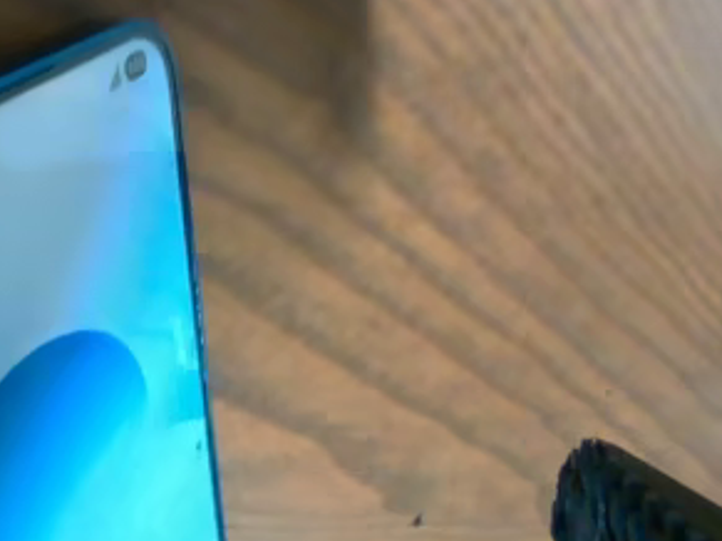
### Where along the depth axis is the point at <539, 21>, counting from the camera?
About 170 mm

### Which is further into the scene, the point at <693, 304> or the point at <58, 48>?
The point at <693, 304>

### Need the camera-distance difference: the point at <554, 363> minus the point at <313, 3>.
About 110 mm

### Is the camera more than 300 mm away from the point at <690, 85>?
No

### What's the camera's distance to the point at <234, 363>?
About 136 mm

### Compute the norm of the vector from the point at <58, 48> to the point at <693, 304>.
About 257 mm

